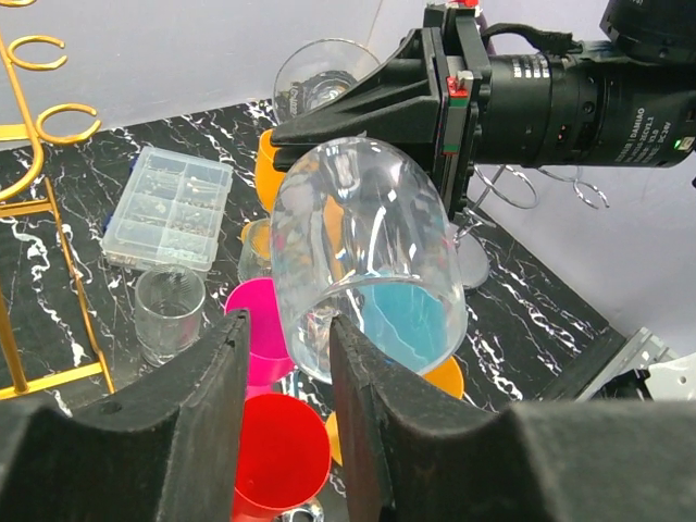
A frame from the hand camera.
- Who is nearer to the camera, the spot at column 460, row 126 or the spot at column 444, row 268? Answer in a sentence.
- Of the spot at column 460, row 126 and the spot at column 444, row 268, the lower depth value goes to the spot at column 444, row 268.
- Need the farther of the spot at column 437, row 405 and the spot at column 585, row 107 from the camera. Answer in a sentence.
- Measured from the camera, the farther of the spot at column 437, row 405 and the spot at column 585, row 107 is the spot at column 585, row 107.
- Of the spot at column 488, row 117 and the spot at column 54, row 314, which lies nearer to the camera? Answer in a sentence.
- Of the two, the spot at column 488, row 117 and the spot at column 54, row 314, the one nearest the camera is the spot at column 488, row 117.
- How far does the spot at column 54, row 314 sit from the spot at column 488, row 117? Roughly is fine. Answer in a sentence.
- The segment joining the spot at column 488, row 117 and the spot at column 54, row 314 has a length of 498 mm.
- Determine the distance from the spot at column 413, row 116 to the spot at column 444, row 268. Roughly is fine. Answer in a sentence.
- Going straight from the spot at column 413, row 116 to the spot at column 444, row 268 covers 90 mm.
- Now find how far the spot at column 437, row 405 is from the spot at column 460, row 126. Roughly is fine. Reply in plain English.
- Straight-line distance, the spot at column 460, row 126 to the spot at column 437, row 405: 171 mm.
- Estimate how far from the lens the spot at column 413, row 116 is. Roughly is fine. Answer in a sentence.
- Measured from the camera, the spot at column 413, row 116 is 219 mm away.
